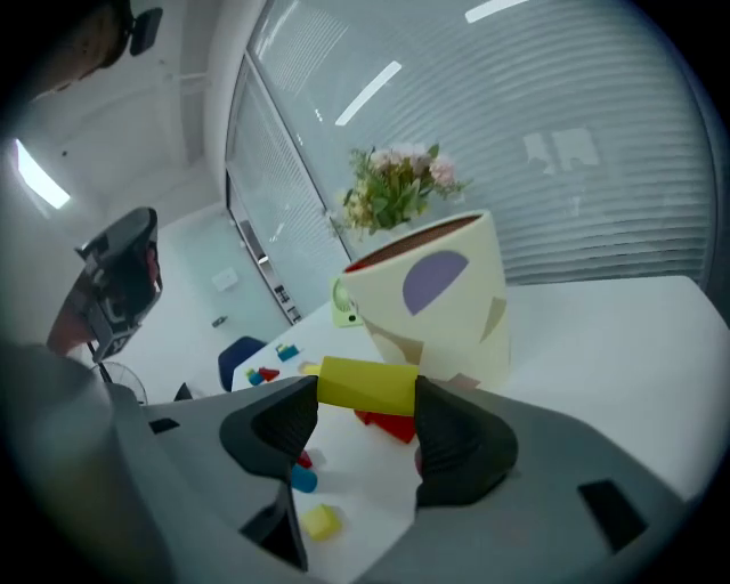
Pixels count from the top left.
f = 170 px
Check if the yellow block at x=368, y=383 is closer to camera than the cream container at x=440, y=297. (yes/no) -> Yes.
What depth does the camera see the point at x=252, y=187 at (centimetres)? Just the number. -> 101.1
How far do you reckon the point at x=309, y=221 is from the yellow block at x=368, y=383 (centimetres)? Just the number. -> 79.7
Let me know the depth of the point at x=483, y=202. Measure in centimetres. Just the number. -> 31.2
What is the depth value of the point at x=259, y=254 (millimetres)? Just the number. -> 2139
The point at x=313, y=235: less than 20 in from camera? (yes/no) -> No.
